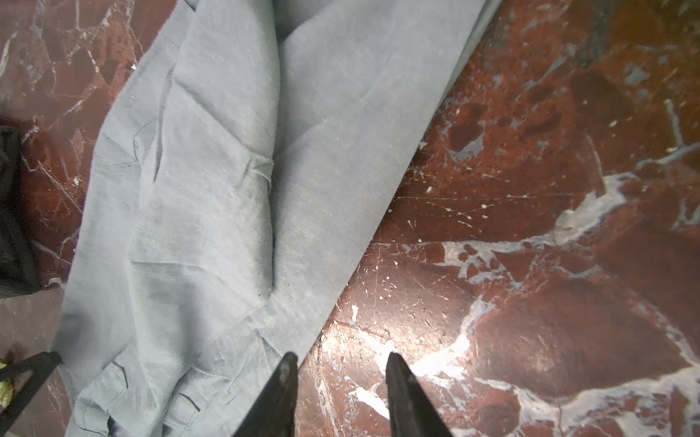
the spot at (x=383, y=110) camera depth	151 mm.
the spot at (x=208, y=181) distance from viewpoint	161 mm.
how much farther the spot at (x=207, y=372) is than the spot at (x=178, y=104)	40 mm.
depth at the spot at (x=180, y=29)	204 mm.
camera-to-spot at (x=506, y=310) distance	142 mm.
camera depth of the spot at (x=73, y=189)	280 mm.
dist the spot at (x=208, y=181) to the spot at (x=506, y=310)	193 mm.
